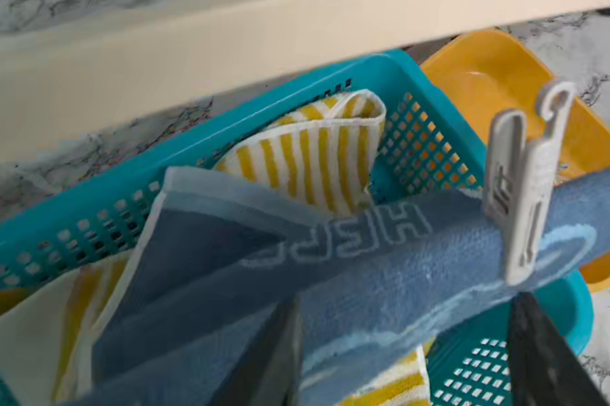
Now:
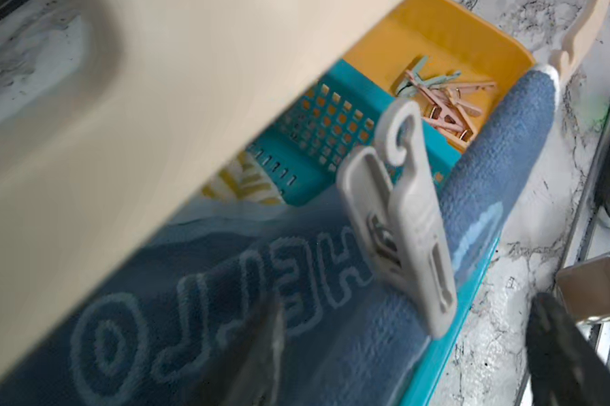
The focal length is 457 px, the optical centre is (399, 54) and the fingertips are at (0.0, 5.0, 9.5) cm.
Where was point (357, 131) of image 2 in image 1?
[451, 172]
